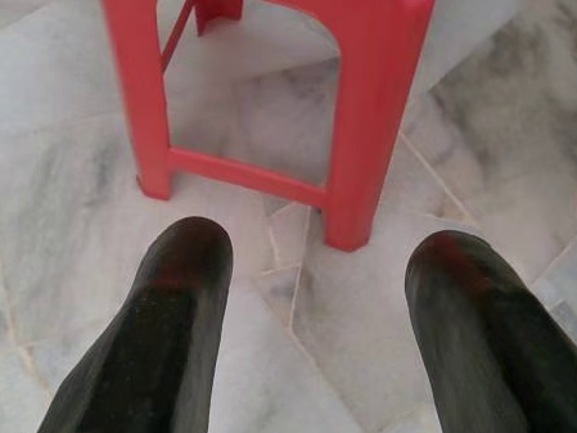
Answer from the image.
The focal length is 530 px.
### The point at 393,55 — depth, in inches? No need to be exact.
around 16 in

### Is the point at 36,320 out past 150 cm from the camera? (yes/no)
no

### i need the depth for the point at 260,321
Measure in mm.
around 689 mm

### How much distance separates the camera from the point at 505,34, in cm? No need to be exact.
around 90 cm

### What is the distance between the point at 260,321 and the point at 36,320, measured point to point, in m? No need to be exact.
around 0.29 m

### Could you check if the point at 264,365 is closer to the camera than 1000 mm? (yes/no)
yes

